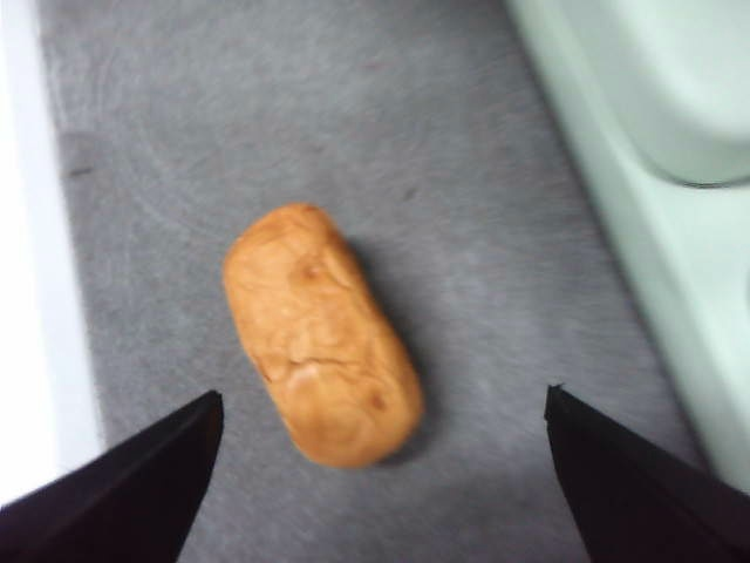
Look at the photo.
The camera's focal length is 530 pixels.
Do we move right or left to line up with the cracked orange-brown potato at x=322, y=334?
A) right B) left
B
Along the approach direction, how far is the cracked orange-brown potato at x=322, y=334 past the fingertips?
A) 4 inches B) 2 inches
B
